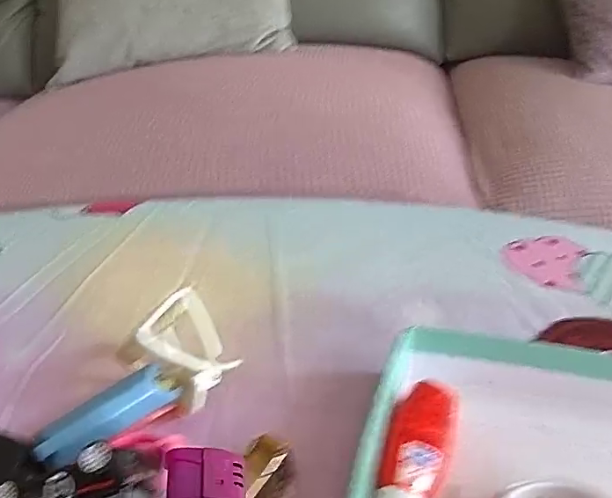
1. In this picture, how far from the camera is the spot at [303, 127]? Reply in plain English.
Judging by eye, the spot at [303, 127] is 53.6 centimetres from the camera.
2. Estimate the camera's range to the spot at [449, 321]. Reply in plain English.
The range from the camera to the spot at [449, 321] is 27.7 centimetres.
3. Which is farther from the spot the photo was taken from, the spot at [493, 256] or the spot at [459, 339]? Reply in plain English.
In this photo, of the spot at [493, 256] and the spot at [459, 339], the more distant one is the spot at [493, 256].
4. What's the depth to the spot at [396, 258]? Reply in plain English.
The distance between the lens and the spot at [396, 258] is 32.8 centimetres.
